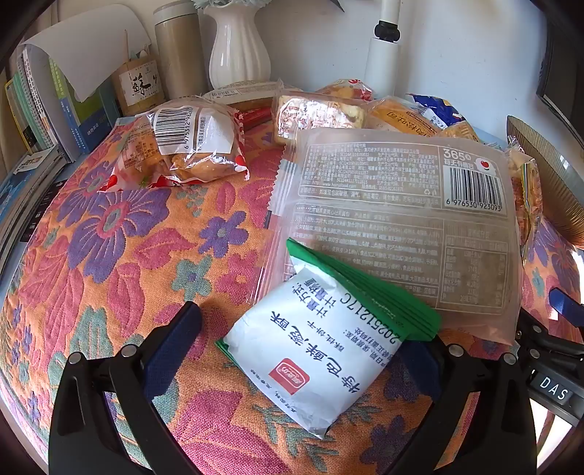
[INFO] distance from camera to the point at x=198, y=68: 24.7 centimeters
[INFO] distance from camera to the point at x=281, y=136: 17.3 centimeters
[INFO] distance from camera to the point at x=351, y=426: 7.4 centimeters
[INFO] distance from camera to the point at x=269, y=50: 28.0 centimeters
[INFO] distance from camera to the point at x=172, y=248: 12.9 centimeters
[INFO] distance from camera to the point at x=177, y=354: 7.8 centimeters
